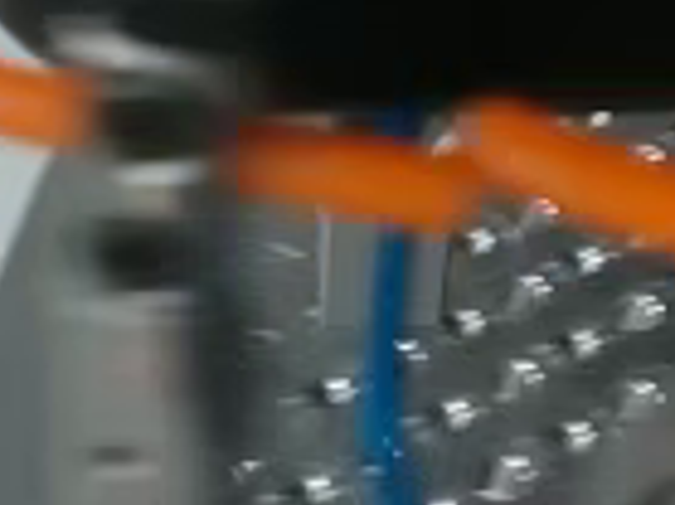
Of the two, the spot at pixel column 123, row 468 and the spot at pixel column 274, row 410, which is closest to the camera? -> spot at pixel column 123, row 468
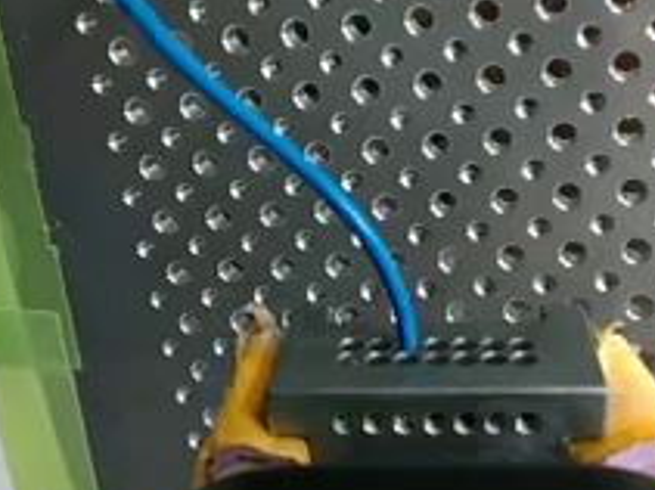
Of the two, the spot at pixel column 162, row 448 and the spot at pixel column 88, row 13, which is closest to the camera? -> spot at pixel column 88, row 13
